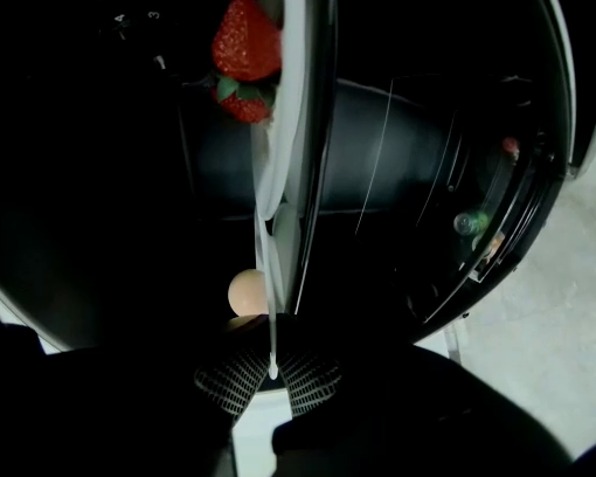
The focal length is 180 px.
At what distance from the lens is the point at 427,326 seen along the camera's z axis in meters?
0.221

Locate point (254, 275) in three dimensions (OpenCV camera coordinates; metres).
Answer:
(-0.038, 0.033, 0.151)

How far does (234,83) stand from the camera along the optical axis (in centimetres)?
5.9

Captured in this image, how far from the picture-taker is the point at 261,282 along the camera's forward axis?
0.488ft

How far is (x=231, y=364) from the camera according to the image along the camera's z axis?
2.86 inches

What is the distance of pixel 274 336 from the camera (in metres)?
0.102

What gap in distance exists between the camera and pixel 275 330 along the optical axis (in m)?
0.103

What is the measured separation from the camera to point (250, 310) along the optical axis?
0.142 meters

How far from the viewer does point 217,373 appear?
63mm

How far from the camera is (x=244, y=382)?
0.268 ft
